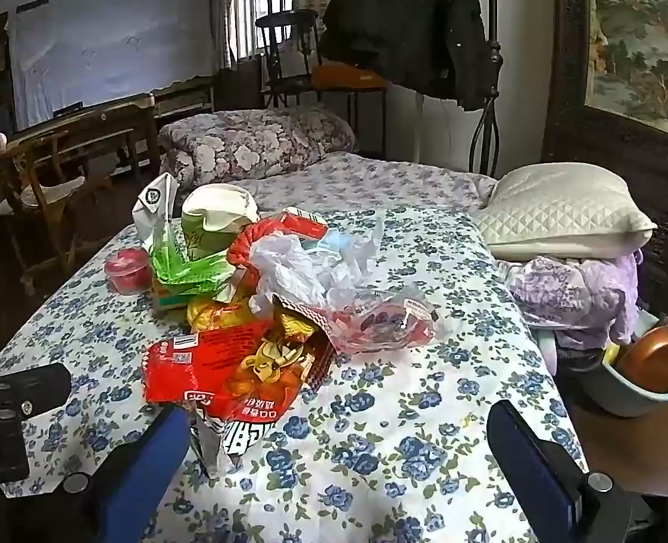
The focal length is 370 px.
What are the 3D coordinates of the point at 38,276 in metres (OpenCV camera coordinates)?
(-1.507, -0.014, 1.430)

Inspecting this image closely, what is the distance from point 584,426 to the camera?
68.2cm

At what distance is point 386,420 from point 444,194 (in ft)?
3.43

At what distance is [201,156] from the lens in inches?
48.14

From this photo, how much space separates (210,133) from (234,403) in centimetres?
136.9

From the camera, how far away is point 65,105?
2.27m

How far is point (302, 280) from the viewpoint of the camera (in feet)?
0.64

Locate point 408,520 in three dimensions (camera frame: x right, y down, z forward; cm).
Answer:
(3.5, 11.6, 14.2)

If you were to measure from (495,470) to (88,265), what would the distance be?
0.47m

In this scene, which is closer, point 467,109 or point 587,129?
point 587,129

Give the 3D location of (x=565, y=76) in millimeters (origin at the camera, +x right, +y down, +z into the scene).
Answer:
(767, -680, 929)

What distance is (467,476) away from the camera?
0.520ft

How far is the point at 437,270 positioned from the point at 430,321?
5.32 inches

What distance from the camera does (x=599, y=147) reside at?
3.022 feet

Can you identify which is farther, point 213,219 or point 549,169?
point 549,169

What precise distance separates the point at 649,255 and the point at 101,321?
4.479 ft

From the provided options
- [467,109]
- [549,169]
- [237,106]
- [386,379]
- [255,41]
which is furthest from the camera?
[237,106]

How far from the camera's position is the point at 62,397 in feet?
0.39

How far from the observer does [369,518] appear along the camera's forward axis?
0.476ft

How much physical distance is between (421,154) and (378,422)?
5.368ft

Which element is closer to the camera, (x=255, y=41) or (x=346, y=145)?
(x=346, y=145)

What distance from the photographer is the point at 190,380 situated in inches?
6.23

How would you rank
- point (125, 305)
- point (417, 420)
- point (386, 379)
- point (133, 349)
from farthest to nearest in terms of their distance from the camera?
point (125, 305), point (133, 349), point (386, 379), point (417, 420)
